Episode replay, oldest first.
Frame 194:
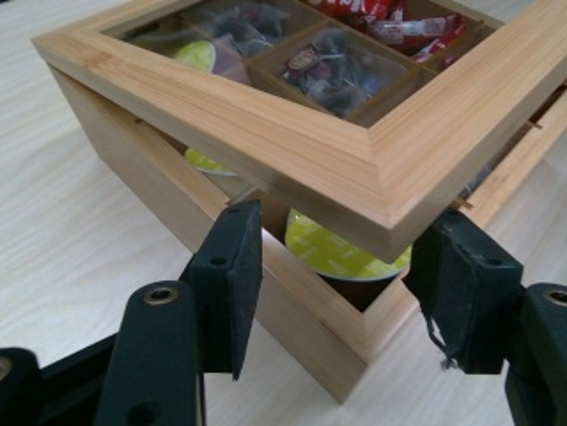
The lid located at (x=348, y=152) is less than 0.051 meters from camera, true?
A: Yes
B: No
B: No

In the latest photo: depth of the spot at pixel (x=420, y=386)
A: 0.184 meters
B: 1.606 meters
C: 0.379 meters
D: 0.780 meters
A: 0.184 meters

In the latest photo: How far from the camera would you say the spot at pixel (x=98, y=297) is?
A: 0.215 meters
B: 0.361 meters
A: 0.215 meters

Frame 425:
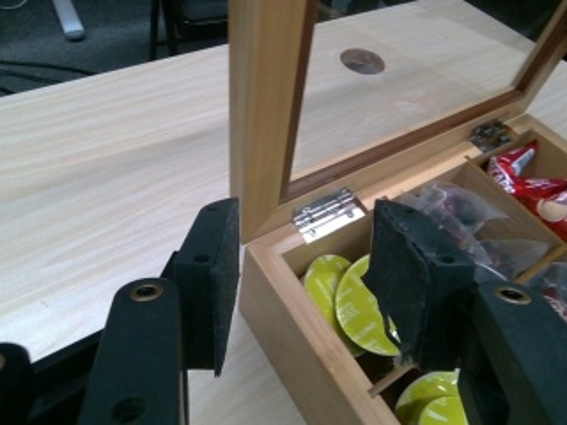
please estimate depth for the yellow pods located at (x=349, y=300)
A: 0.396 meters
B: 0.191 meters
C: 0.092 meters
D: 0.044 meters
B: 0.191 meters

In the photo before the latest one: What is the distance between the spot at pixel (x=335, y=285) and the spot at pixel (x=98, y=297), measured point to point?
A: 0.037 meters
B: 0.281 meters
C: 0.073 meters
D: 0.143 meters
D: 0.143 meters

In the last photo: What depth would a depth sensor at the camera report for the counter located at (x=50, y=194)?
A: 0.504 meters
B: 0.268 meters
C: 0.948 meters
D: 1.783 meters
B: 0.268 meters

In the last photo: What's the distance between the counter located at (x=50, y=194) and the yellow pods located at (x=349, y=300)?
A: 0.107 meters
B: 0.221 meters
B: 0.221 meters

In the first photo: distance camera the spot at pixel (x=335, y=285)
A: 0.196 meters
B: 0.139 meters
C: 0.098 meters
B: 0.139 meters

